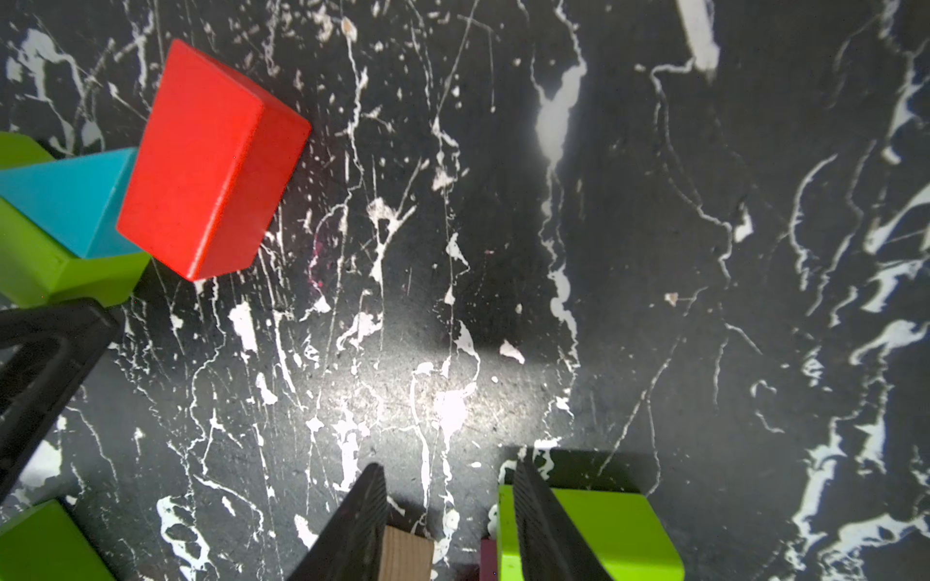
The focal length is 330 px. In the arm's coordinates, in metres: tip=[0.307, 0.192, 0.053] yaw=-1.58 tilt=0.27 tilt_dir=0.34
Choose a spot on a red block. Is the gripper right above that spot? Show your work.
Red block: at (224, 140)
Where the gripper would land: (475, 404)
Offset right in the image ≈ -0.072 m
Offset up in the image ≈ 0.089 m
Image right, in the arm's axes = (cos(yaw), sin(yaw)) = (cos(-1.58), sin(-1.58)) = (-0.009, -1.000)
Image up, in the arm's axes = (-sin(yaw), cos(yaw)) = (1.000, -0.009)
Move = offset right × image right + offset up × image up = -0.072 × (-0.009, -1.000) + 0.089 × (1.000, -0.009) = (0.090, 0.071) m
New position = tip + move = (0.307, 0.192) + (0.090, 0.071) = (0.397, 0.263) m
Length of the move = √(0.090² + 0.071²) = 0.115 m
Lined up (within 0.02 m)? 0.115 ≥ 0.02, so no
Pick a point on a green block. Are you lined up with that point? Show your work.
Green block: at (615, 519)
Where the gripper would land: (475, 404)
Offset right in the image ≈ 0.054 m
Offset up in the image ≈ -0.035 m
Image right, in the arm's axes = (cos(yaw), sin(yaw)) = (cos(-1.58), sin(-1.58)) = (-0.009, -1.000)
Image up, in the arm's axes = (-sin(yaw), cos(yaw)) = (1.000, -0.009)
Move = offset right × image right + offset up × image up = 0.054 × (-0.009, -1.000) + (-0.035) × (1.000, -0.009) = (-0.035, -0.054) m
New position = tip + move = (0.307, 0.192) + (-0.035, -0.054) = (0.272, 0.138) m
Length of the move = √((-0.035)² + (-0.054)²) = 0.064 m
Lined up (within 0.02 m)? 0.064 ≥ 0.02, so no
